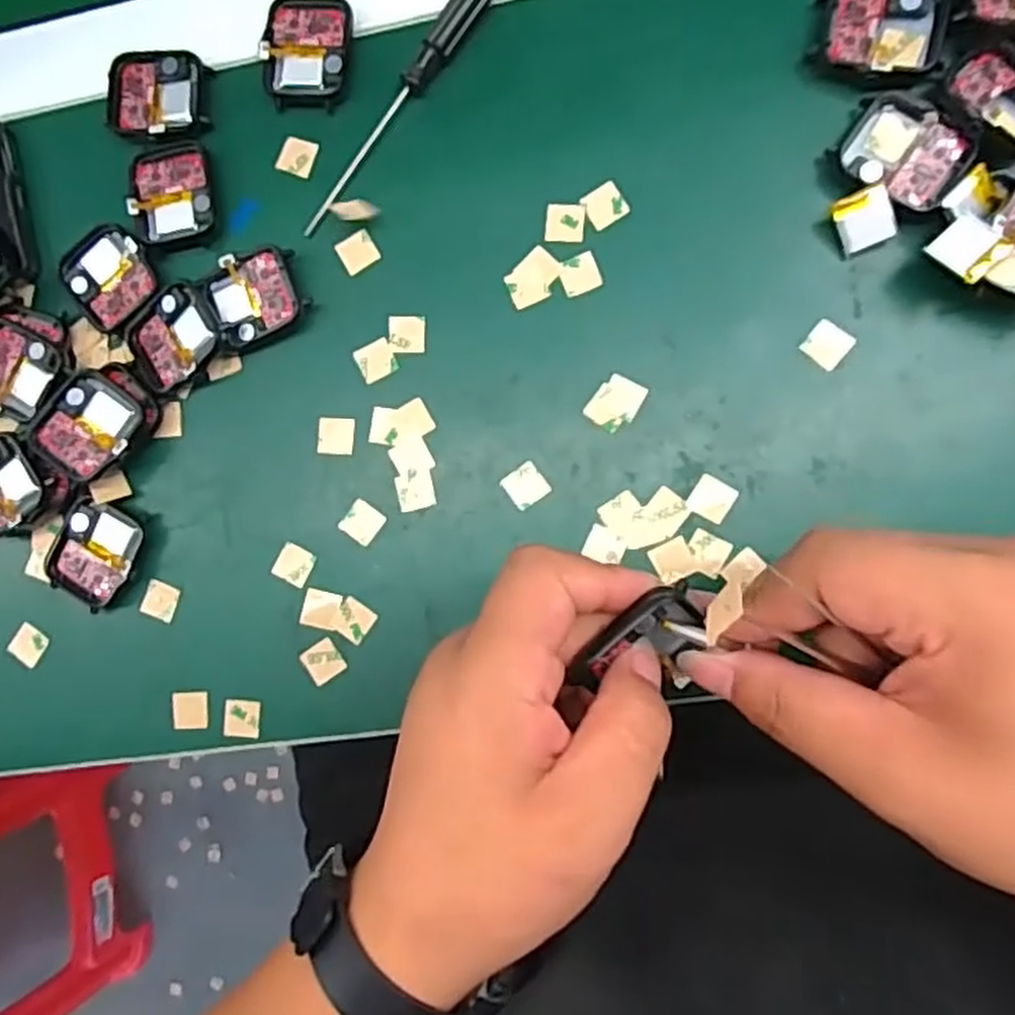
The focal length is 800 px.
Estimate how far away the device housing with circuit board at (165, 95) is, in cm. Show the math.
Opposite edges: (106, 97), (207, 97)
Real size ≈ 4.5 cm
Size in pixels = 207 - 106 = 101 px
Distance from the camera = focal length × real size / size in pixels = 800 × 4.5 / 101 = 35.6 cm
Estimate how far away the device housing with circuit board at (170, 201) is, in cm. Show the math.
Opposite edges: (171, 144), (170, 247)
Real size ≈ 4.5 cm
Size in pixels = √((171 - 170)² + (247 - 144)²) = 103 px
Distance from the camera = focal length × real size / size in pixels = 800 × 4.5 / 103 = 35.0 cm
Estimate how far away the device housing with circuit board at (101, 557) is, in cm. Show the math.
Opposite edges: (117, 507), (78, 599)
Real size ≈ 4.4 cm
Size in pixels = √((117 - 78)² + (599 - 507)²) = 100 px
Distance from the camera = focal length × real size / size in pixels = 800 × 4.4 / 100 = 35.2 cm
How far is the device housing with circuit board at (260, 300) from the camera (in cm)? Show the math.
Opposite edges: (225, 255), (253, 350)
Real size ≈ 4.2 cm
Size in pixels = √((253 - 225)² + (350 - 255)²) = 99 px
Distance from the camera = focal length × real size / size in pixels = 800 × 4.2 / 99 = 33.9 cm
